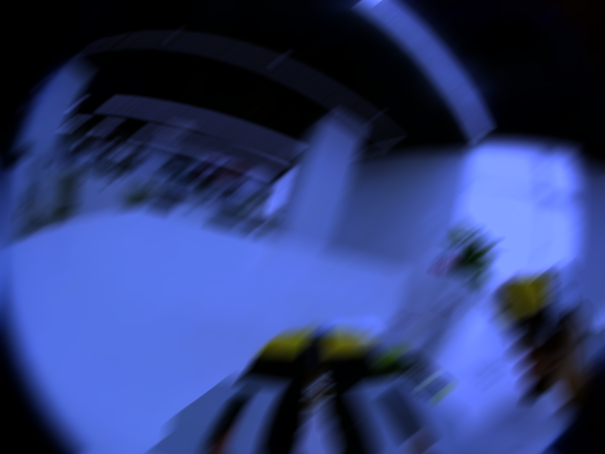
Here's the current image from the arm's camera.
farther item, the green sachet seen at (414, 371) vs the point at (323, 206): point at (323, 206)
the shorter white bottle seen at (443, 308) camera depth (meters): 0.19
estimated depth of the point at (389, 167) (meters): 3.06
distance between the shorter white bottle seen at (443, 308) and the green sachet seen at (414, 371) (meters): 0.08
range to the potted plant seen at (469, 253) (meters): 0.71
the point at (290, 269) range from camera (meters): 0.46
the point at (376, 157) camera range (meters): 3.35
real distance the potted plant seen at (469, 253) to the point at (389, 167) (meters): 2.74
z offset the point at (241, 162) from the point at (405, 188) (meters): 1.64
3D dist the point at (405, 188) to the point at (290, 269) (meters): 2.80
